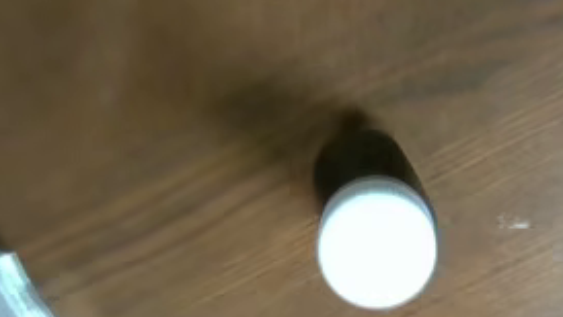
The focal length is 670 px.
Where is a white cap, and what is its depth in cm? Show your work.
Position in the image: (377, 225)
Opposite edges: (378, 178), (378, 307)
Span in pixels = 307 − 178 = 129 px
Actual span ≈ 3.3 cm
Depth = focal length × actual span ÷ span in pixels = 670 × 3.3 ÷ 129 = 17.1 cm
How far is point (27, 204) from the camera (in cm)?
28.3
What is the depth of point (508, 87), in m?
0.263
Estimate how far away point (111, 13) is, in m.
0.264
